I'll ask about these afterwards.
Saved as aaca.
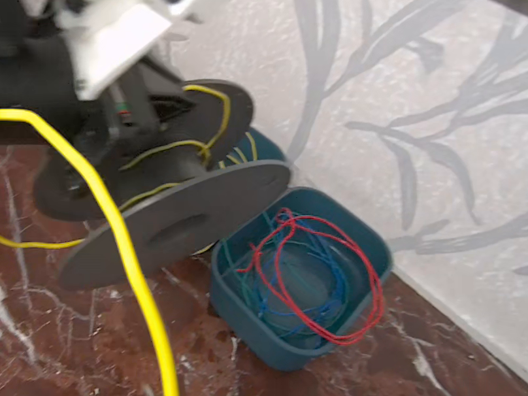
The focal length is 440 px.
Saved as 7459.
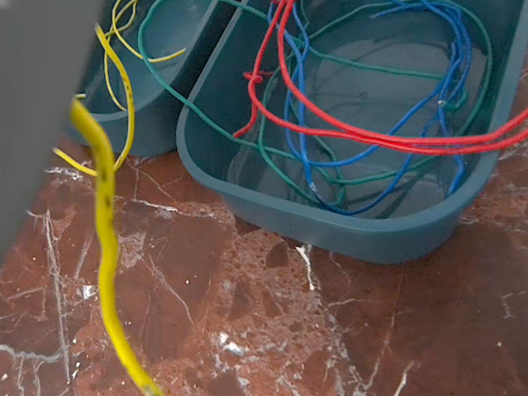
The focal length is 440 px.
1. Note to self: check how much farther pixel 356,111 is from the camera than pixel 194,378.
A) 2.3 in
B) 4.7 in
A
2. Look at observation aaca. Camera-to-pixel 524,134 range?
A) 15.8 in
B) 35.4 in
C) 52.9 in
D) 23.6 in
D
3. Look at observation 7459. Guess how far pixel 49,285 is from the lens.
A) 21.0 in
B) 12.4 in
B
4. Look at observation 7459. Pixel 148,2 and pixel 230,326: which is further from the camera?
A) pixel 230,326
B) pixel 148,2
B
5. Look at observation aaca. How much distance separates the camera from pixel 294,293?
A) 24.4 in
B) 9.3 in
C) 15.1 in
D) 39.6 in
A
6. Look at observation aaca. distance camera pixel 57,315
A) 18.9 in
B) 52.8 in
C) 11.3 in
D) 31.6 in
A
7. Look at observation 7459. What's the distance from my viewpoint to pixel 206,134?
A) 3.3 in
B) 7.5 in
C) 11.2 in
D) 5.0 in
C
